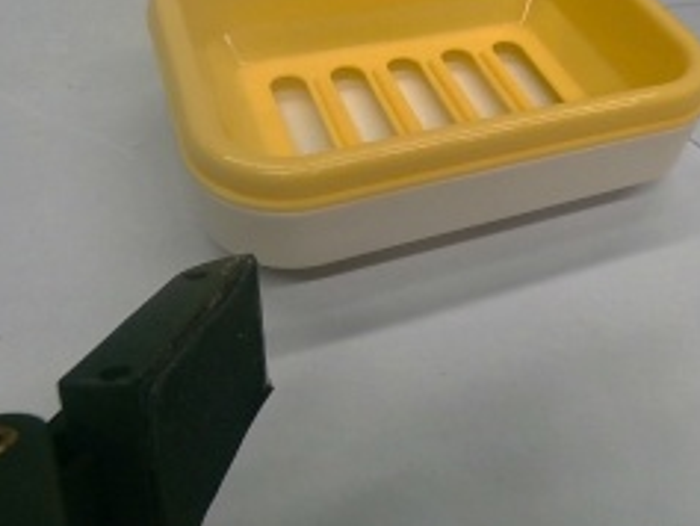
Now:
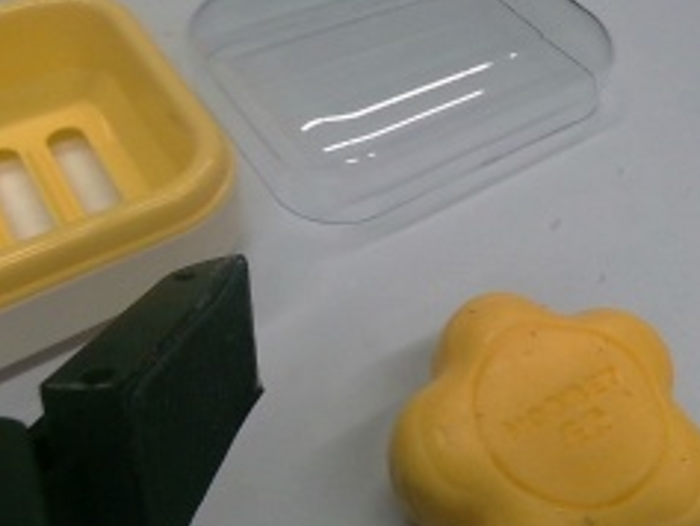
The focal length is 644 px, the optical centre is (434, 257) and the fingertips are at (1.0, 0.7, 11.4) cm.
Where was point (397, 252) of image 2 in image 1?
out of view
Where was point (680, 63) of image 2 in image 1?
out of view
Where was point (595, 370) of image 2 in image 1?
out of view
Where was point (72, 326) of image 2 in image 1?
[529, 203]
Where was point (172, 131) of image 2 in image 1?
[644, 47]
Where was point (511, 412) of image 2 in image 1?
out of view
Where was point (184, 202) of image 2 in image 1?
[679, 101]
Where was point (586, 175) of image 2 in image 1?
out of view
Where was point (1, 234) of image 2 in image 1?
[467, 114]
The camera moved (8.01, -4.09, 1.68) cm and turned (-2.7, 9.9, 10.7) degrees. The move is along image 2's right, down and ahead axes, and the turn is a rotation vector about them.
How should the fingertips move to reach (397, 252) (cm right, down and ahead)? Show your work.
Same point in image 1: out of view, so can't triangulate
Depth by eye ≈ 18.3 cm
Right of the camera = (x − centre x) × depth / focal length = (397 − 434) × 18.3 / 644 = -1.1 cm
Down from the camera = (y − centre y) × depth / focal length = (252 − 257) × 18.3 / 644 = -0.1 cm
Offset = (right, down, depth) − fingertips = (-1.1, -0.1, 18.3) − (1.0, 0.7, 11.4) = (-2.1, -0.8, 6.9) cm
If I closed now, would that point be between the fingertips? no
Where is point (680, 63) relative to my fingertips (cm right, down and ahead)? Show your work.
Same point in image 1: out of view, so can't triangulate
Depth by eye ≈ 25.5 cm
Right of the camera = (x − centre x) × depth / focal length = (680 − 434) × 25.5 / 644 = 9.7 cm
Down from the camera = (y − centre y) × depth / focal length = (63 − 257) × 25.5 / 644 = -7.7 cm
Offset = (right, down, depth) − fingertips = (9.7, -7.7, 25.5) − (1.0, 0.7, 11.4) = (8.7, -8.4, 14.1) cm
If I closed now, would that point be between the fingertips? no
